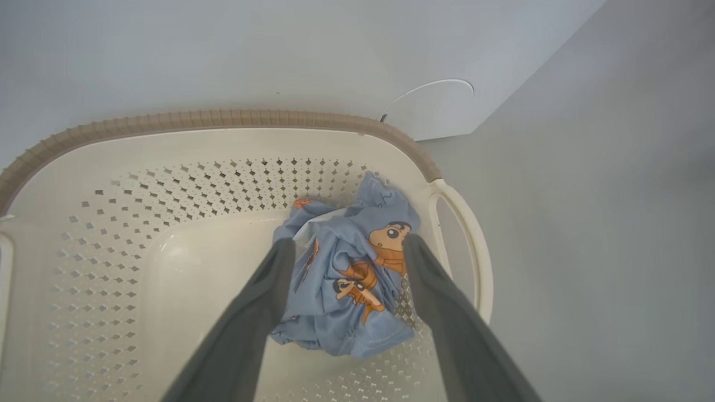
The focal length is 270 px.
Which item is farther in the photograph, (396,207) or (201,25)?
(396,207)

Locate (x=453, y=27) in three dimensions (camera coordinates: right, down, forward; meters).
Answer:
(0.064, -0.111, 0.179)

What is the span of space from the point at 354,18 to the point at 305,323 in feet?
0.749

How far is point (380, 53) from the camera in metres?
0.184

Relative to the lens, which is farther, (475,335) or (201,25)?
(201,25)

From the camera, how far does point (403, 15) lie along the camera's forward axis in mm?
160

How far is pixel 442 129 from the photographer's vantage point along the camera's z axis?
328 millimetres

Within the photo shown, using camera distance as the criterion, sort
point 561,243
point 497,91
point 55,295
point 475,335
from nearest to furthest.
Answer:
point 475,335, point 55,295, point 497,91, point 561,243

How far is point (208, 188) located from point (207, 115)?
7.2 centimetres

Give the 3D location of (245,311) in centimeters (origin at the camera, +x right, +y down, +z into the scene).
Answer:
(-3.0, 3.1, 7.3)

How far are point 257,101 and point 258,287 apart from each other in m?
0.153

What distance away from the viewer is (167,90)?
0.163 meters

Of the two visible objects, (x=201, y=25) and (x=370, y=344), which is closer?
(x=201, y=25)

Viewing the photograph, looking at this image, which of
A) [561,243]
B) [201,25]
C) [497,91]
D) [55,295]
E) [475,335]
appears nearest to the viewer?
[475,335]

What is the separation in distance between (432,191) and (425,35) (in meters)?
0.106

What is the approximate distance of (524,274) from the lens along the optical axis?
1.068ft

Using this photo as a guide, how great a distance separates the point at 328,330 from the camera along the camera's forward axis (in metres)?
0.222

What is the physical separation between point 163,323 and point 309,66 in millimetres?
256

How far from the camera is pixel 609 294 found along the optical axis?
33.4 cm

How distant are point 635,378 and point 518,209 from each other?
0.779ft

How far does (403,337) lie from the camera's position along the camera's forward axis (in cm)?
21.2

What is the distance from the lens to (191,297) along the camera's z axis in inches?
10.26

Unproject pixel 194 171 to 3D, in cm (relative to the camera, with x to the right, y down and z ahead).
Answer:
(-12.7, -1.8, 21.3)
